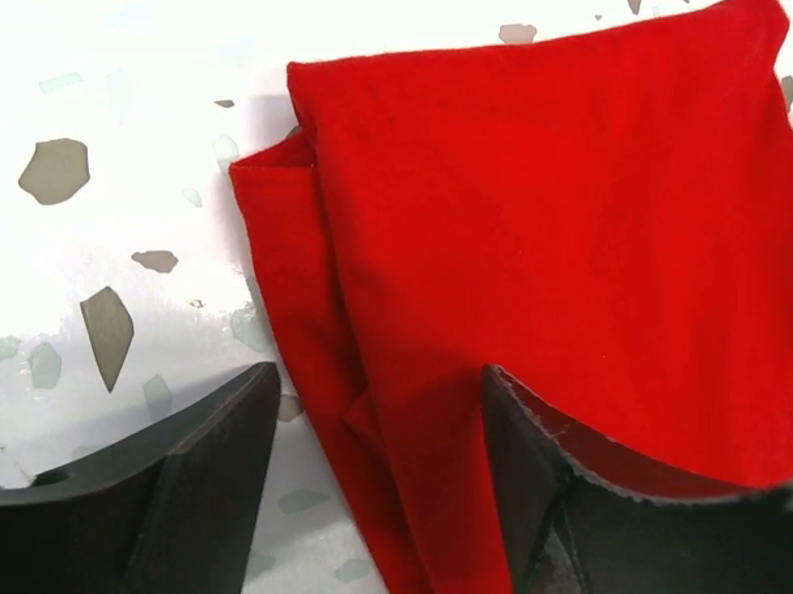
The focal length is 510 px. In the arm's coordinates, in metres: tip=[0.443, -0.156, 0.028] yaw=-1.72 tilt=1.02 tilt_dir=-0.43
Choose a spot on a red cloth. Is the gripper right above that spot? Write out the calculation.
Red cloth: pixel (579, 213)
Going straight down, the gripper lands at: (378, 374)
Error right in the picture ≈ 0.075 m
Error up in the picture ≈ 0.056 m
Picture right, in the arm's axes = (cos(yaw), sin(yaw)) = (cos(-1.72), sin(-1.72)) = (-0.149, -0.989)
Picture up, in the arm's axes = (-sin(yaw), cos(yaw)) = (0.989, -0.149)
Move = error right × picture right + error up × picture up = 0.075 × (-0.149, -0.989) + 0.056 × (0.989, -0.149) = (0.044, -0.083) m
Goal = tip + move = (0.443, -0.156) + (0.044, -0.083) = (0.487, -0.239) m
Distance to move = √(0.044² + (-0.083)²) = 0.094 m
Lined up (within 0.02 m)? 0.094 ≥ 0.02, so no
